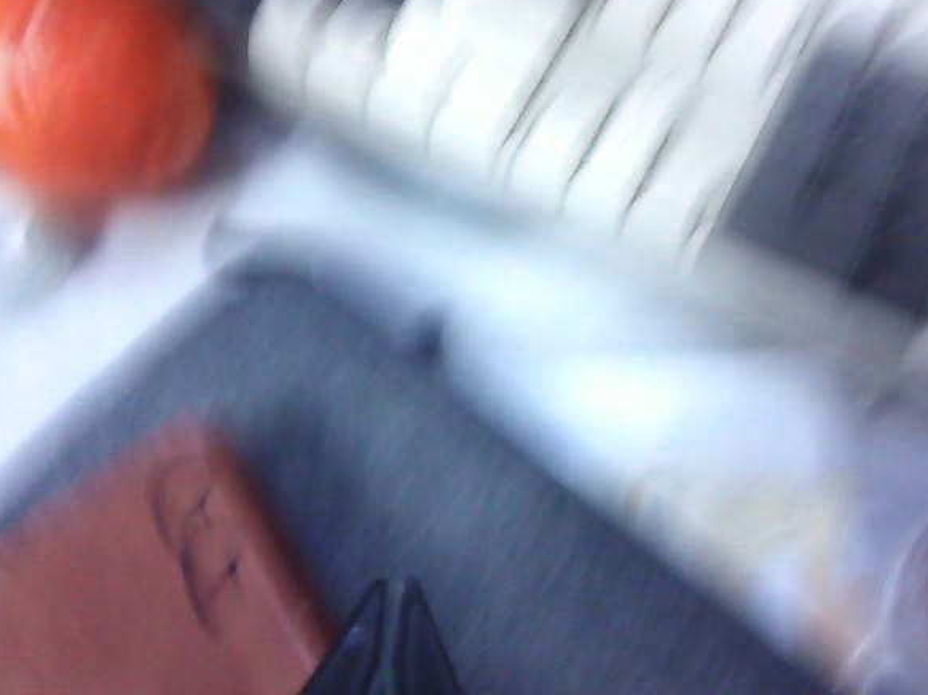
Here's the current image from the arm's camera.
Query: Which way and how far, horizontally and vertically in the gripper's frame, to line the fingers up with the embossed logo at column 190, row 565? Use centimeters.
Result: 4.7 cm to the left; 4.1 cm down
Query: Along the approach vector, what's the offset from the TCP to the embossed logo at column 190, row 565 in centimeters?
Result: 3.6 cm
